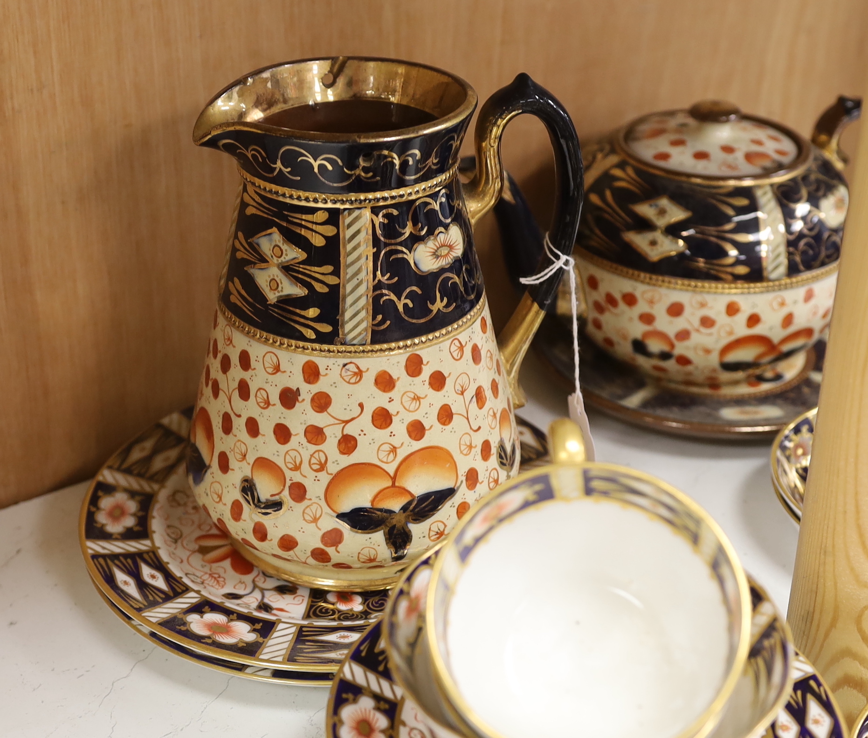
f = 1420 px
Guess how far the jug handle at (x=562, y=212) is from the lens. [meters] A rough figure will do.
=> Somewhere near 0.55 m.
Next: overall length of the ceramic jug. [meters] A rough figure will do.
=> My estimate is 0.19 m.
I'd like the real length of the teapot lid, please. [meters] A rough figure will do.
=> around 0.08 m
Looking at the jug handle at (x=562, y=212), how wide is it in meters? A rough figure will do.
=> Roughly 0.04 m.
Okay, and how long is the jug handle at (x=562, y=212) in meters? A rough figure will do.
=> I'd put the jug handle at (x=562, y=212) at 0.12 m.
Could you check which is nearer to the camera, the teapot lid or the ceramic jug?
=> Looks like the ceramic jug.
